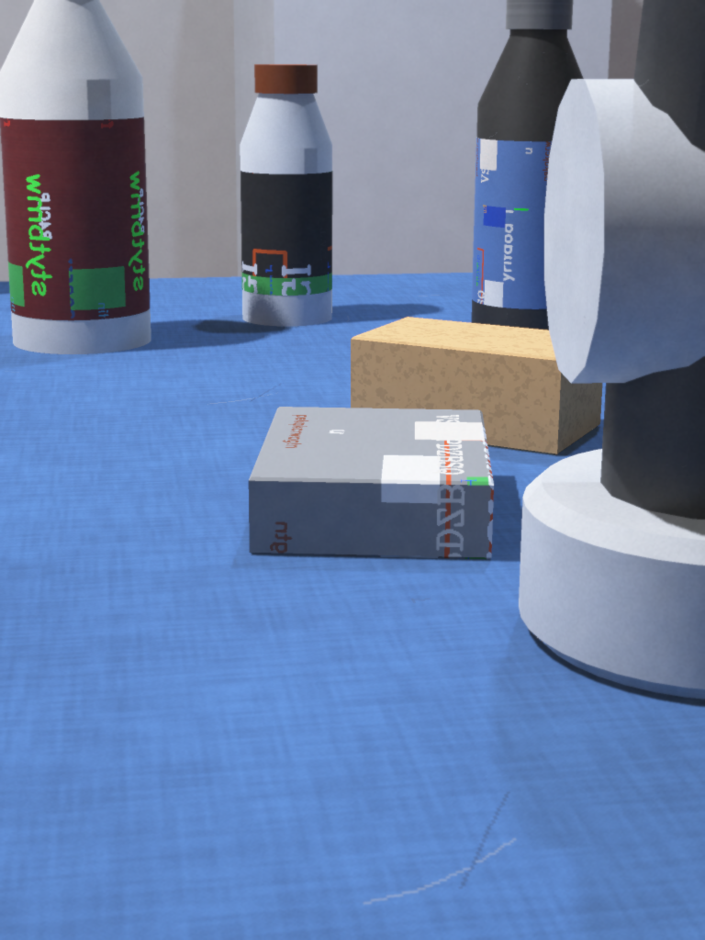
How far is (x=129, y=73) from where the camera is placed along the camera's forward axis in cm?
63.2

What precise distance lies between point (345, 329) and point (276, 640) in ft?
1.265

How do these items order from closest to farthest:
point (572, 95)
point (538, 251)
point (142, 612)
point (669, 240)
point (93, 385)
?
1. point (669, 240)
2. point (572, 95)
3. point (142, 612)
4. point (93, 385)
5. point (538, 251)

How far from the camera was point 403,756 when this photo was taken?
0.930 ft

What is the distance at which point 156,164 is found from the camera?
125.97 inches

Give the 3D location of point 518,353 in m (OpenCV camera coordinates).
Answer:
(0.055, -0.039, 0.490)

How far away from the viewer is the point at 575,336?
31.5cm

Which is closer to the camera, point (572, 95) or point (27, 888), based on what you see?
point (27, 888)

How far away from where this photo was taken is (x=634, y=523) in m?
0.310

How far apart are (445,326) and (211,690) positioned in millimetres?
253

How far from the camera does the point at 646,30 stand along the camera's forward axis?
0.294 m

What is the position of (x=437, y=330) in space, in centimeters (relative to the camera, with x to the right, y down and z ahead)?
(3.0, -5.0, 52.9)

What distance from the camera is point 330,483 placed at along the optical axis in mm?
388

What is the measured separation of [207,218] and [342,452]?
2925mm

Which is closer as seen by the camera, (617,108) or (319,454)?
(617,108)

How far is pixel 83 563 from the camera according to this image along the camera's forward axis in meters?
0.388

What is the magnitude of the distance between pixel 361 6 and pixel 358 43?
0.162ft

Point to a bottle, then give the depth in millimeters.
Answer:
[519,163], 661 millimeters
